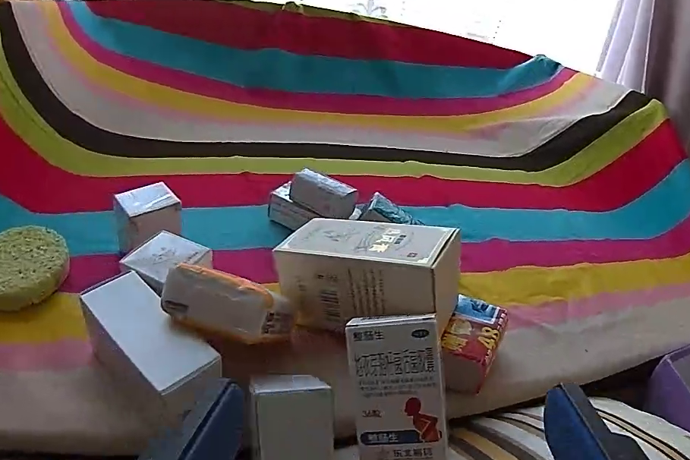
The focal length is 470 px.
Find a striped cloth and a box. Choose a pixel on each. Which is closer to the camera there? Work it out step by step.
Striped cloth: pixel (567, 184), depth ≈ 61.2 cm
Box: pixel (390, 351), depth ≈ 20.1 cm
Comparison: 20.1 < 61.2
Closer to the camera: box
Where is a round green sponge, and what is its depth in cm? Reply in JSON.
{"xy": [19, 266], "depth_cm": 23.5}
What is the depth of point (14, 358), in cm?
19.7
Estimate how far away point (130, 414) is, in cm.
20.0
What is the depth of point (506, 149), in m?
0.669
